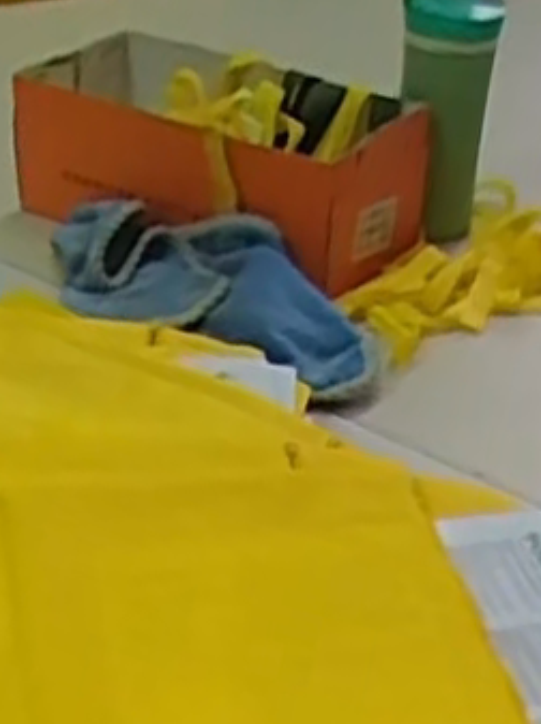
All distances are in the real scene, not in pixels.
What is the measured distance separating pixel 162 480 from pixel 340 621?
127 mm

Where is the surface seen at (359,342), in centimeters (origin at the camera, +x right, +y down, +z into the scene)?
(6.2, -1.3, 93.9)

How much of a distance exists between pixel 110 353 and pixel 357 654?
0.27 metres

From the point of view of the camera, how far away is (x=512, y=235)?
3.625 ft

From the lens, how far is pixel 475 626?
68.7cm

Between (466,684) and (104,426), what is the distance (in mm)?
245

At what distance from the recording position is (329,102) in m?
1.08

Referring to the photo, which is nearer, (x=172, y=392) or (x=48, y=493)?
(x=48, y=493)

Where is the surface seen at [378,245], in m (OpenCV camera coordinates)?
(0.083, -0.088, 1.050)

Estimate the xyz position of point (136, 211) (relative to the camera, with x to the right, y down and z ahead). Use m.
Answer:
(-0.100, -0.111, 1.016)

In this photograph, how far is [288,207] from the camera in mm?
986

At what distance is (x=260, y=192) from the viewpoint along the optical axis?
0.97 metres

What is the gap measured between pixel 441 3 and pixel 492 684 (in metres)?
0.60

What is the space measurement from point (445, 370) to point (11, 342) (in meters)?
0.31

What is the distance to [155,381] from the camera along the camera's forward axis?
796 mm

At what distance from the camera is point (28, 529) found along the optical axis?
0.67m

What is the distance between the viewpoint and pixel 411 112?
1041 millimetres

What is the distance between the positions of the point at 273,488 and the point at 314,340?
0.22 meters

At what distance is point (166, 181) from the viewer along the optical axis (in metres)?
1.04
